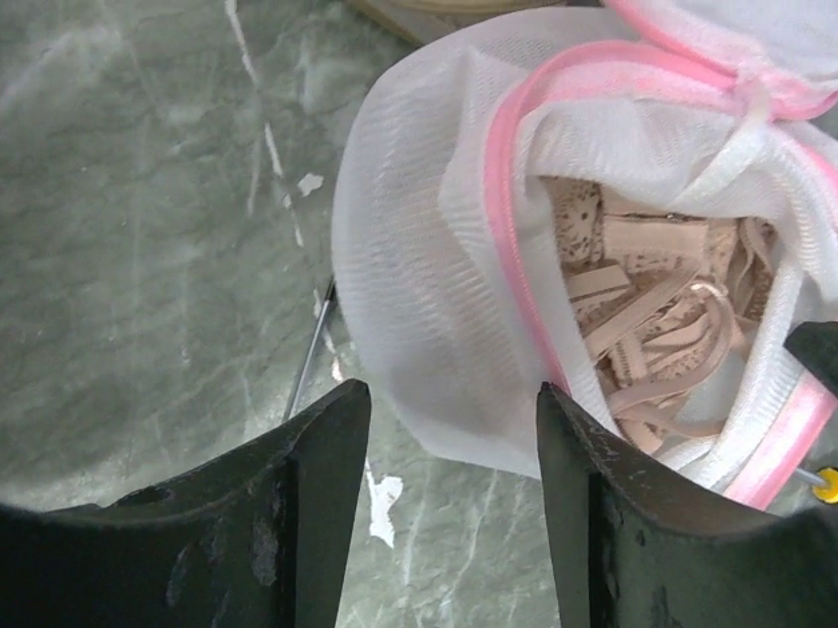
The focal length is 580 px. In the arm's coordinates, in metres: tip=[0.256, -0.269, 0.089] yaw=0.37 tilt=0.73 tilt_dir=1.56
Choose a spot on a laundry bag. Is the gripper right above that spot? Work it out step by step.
Laundry bag: at (592, 173)
Spot straight below the gripper: (437, 376)
Error right in the picture ≈ 0.037 m
Error up in the picture ≈ 0.056 m
Picture right, in the arm's axes = (cos(yaw), sin(yaw)) = (cos(0.37), sin(0.37)) = (0.932, 0.362)
Picture up, in the arm's axes = (-sin(yaw), cos(yaw)) = (-0.362, 0.932)
Move = error right × picture right + error up × picture up = 0.037 × (0.932, 0.362) + 0.056 × (-0.362, 0.932) = (0.014, 0.066) m
New position = tip + move = (0.256, -0.269) + (0.014, 0.066) = (0.270, -0.203) m
Length of the move = √(0.014² + 0.066²) = 0.067 m
Lined up (within 0.02 m)? 0.067 ≥ 0.02, so no
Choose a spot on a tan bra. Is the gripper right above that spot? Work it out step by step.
Tan bra: at (667, 273)
Spot straight below the gripper: (437, 376)
Error right in the picture ≈ 0.085 m
Error up in the picture ≈ 0.025 m
Picture right, in the arm's axes = (cos(yaw), sin(yaw)) = (cos(0.37), sin(0.37)) = (0.932, 0.362)
Picture up, in the arm's axes = (-sin(yaw), cos(yaw)) = (-0.362, 0.932)
Move = error right × picture right + error up × picture up = 0.085 × (0.932, 0.362) + 0.025 × (-0.362, 0.932) = (0.070, 0.054) m
New position = tip + move = (0.256, -0.269) + (0.070, 0.054) = (0.326, -0.215) m
Length of the move = √(0.070² + 0.054²) = 0.088 m
Lined up (within 0.02 m)? 0.088 ≥ 0.02, so no
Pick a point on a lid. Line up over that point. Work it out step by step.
Lid: at (786, 43)
Spot straight below the gripper: (437, 376)
Error right in the picture ≈ 0.107 m
Error up in the picture ≈ 0.096 m
Picture right, in the arm's axes = (cos(yaw), sin(yaw)) = (cos(0.37), sin(0.37)) = (0.932, 0.362)
Picture up, in the arm's axes = (-sin(yaw), cos(yaw)) = (-0.362, 0.932)
Move = error right × picture right + error up × picture up = 0.107 × (0.932, 0.362) + 0.096 × (-0.362, 0.932) = (0.065, 0.128) m
New position = tip + move = (0.256, -0.269) + (0.065, 0.128) = (0.321, -0.141) m
Length of the move = √(0.065² + 0.128²) = 0.144 m
Lined up before moving (within 0.02 m)? 0.144 ≥ 0.02, so no
